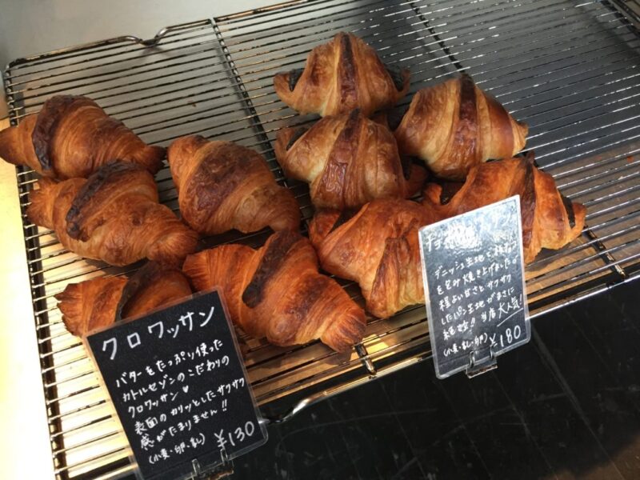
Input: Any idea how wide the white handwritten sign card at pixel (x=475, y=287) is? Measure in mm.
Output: Just about 66 millimeters.
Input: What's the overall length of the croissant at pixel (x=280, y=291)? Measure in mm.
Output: I'd put the croissant at pixel (x=280, y=291) at 129 millimeters.
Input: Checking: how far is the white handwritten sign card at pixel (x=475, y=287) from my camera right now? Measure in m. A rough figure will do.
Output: It's about 0.62 meters away.
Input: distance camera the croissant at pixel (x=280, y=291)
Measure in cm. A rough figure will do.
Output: Approximately 65 centimeters.
